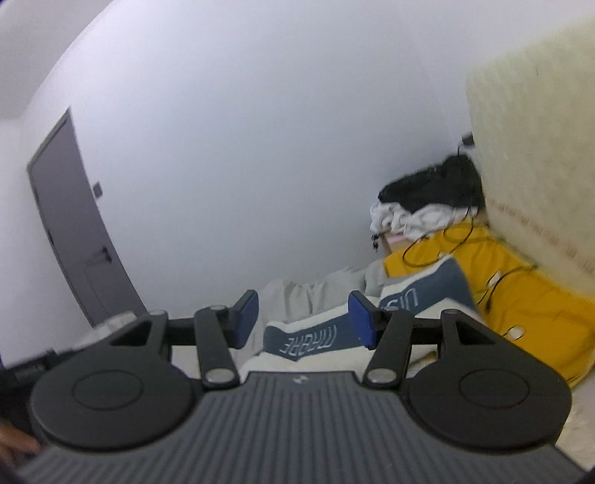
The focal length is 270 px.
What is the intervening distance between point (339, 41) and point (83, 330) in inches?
106.84

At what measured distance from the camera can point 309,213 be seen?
1.214 metres

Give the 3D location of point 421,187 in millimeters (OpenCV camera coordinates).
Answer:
(491, -187, 1056)

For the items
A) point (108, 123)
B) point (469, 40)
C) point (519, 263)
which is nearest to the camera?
point (519, 263)

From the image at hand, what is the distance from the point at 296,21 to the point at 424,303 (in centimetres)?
117.1

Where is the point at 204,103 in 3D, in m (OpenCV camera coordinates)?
(-0.438, -0.584, 1.100)

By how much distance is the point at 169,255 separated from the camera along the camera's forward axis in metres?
1.386

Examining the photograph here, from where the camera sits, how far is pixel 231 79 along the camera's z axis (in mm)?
1052

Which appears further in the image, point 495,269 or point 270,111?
point 270,111

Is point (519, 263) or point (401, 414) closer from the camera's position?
point (401, 414)

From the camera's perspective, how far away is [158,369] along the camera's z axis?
54 mm

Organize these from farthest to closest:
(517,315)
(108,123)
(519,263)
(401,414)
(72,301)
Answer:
1. (72,301)
2. (108,123)
3. (519,263)
4. (517,315)
5. (401,414)

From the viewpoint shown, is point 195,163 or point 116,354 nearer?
point 116,354

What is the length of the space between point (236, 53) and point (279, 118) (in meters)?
0.370

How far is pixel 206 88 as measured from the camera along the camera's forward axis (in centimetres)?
107.4

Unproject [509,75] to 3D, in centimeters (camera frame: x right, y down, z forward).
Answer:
(36.5, -27.7, 32.2)

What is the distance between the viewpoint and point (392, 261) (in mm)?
710

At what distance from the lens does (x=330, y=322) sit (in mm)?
498

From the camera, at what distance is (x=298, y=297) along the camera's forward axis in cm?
78.9

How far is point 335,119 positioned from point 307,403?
1.150 meters

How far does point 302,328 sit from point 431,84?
3.608 feet

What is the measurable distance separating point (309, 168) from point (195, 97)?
24.71 inches

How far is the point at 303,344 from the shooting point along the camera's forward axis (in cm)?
48.6
